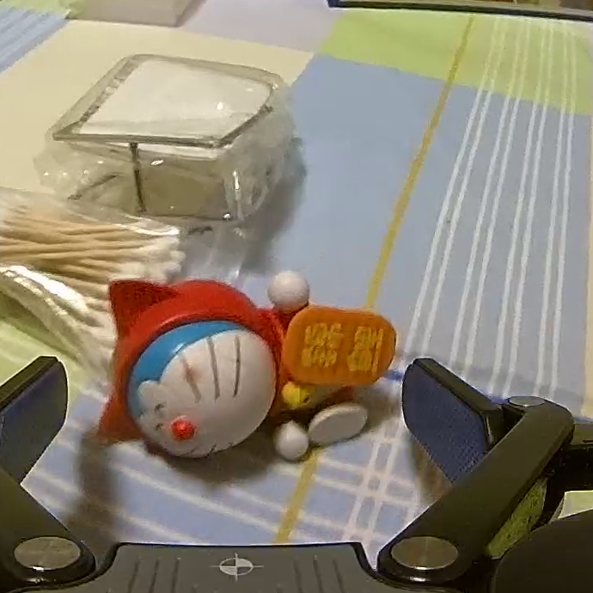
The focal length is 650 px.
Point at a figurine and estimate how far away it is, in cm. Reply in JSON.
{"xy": [204, 365], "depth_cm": 14.1}
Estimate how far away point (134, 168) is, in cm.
20.6
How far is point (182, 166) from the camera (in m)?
0.202
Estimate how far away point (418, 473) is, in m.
0.158
